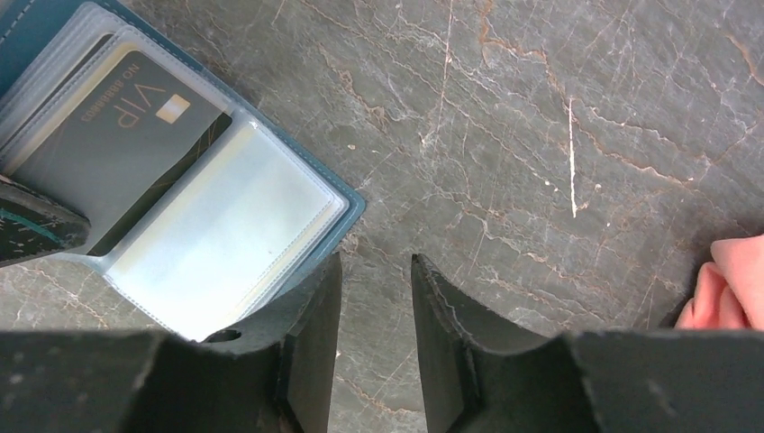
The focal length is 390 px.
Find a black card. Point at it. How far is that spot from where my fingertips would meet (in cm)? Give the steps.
Where the fingertips would meet: pixel (375, 261), depth ≈ 15.0 cm
Black card: pixel (131, 131), depth ≈ 13.8 cm
Forward = object depth − fingertip depth = 13.8 − 15.0 = -1.2 cm
Right of the fingertips ≈ -8.7 cm
Down from the fingertips ≈ -4.8 cm
Distance = √(forward² + right² + down²) = √((-1.2)² + (-8.7)² + (-4.8)²) = 10.0 cm
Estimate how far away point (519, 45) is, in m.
0.210
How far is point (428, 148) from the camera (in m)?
0.205
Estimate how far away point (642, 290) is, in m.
0.247
